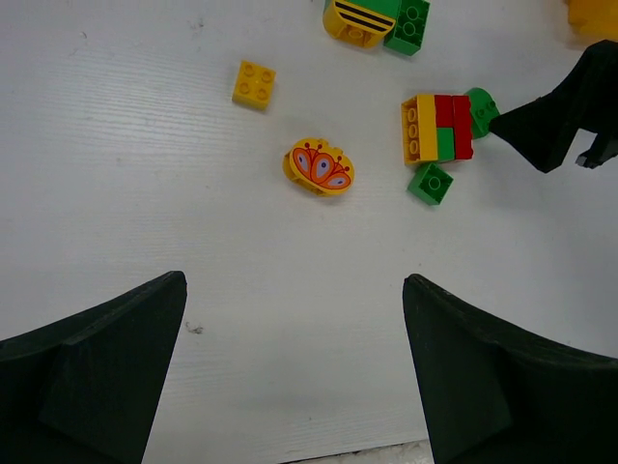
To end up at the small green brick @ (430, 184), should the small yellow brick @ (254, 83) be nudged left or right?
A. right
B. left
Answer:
A
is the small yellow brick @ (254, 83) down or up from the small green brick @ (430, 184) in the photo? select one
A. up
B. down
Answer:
A
